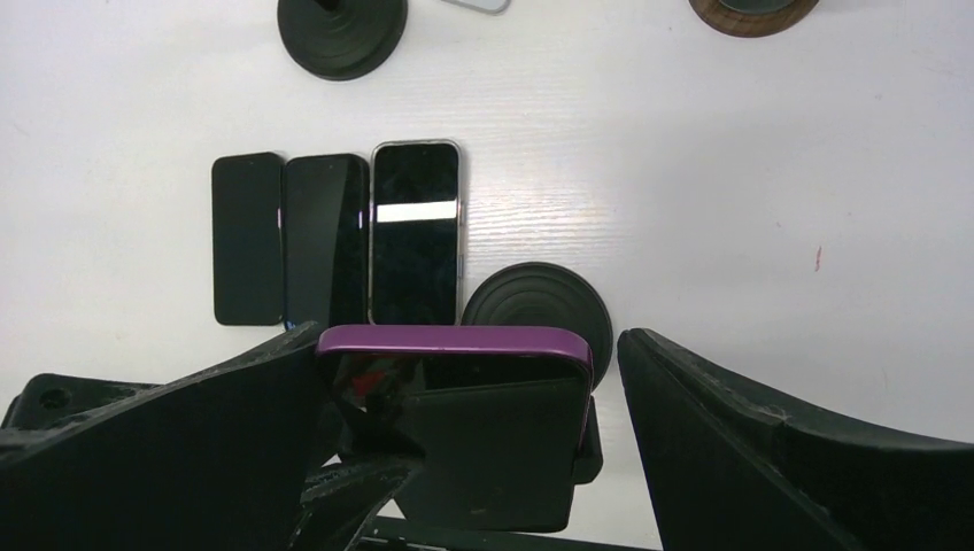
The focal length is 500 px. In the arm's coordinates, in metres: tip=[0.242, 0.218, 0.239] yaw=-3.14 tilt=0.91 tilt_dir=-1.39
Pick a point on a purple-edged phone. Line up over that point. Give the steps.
Purple-edged phone: pixel (481, 389)
Going straight down, the gripper lands at: (474, 333)
Error right in the image ≈ 0.007 m
Error up in the image ≈ -0.012 m
Image right, in the arm's axes = (cos(yaw), sin(yaw)) = (cos(-3.14), sin(-3.14)) = (-1.000, -0.002)
Image up, in the arm's axes = (-sin(yaw), cos(yaw)) = (0.002, -1.000)
Move = error right × image right + error up × image up = 0.007 × (-1.000, -0.002) + (-0.012) × (0.002, -1.000) = (-0.007, 0.012) m
New position = tip + move = (0.242, 0.218) + (-0.007, 0.012) = (0.235, 0.230) m
Length of the move = √((-0.007)² + 0.012²) = 0.014 m
Lined up to begin with (within 0.02 m)? 0.014 < 0.02, so yes
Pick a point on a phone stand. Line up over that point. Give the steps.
Phone stand: pixel (339, 33)
Going straight down, the gripper lands at: (474, 333)
Error right in the image ≈ -0.167 m
Error up in the image ≈ 0.214 m
Image right, in the arm's axes = (cos(yaw), sin(yaw)) = (cos(-3.14), sin(-3.14)) = (-1.000, -0.002)
Image up, in the arm's axes = (-sin(yaw), cos(yaw)) = (0.002, -1.000)
Move = error right × image right + error up × image up = -0.167 × (-1.000, -0.002) + 0.214 × (0.002, -1.000) = (0.167, -0.214) m
New position = tip + move = (0.242, 0.218) + (0.167, -0.214) = (0.409, 0.004) m
Length of the move = √(0.167² + (-0.214)²) = 0.271 m
Lined up to begin with (within 0.02 m)? 0.271 ≥ 0.02, so no
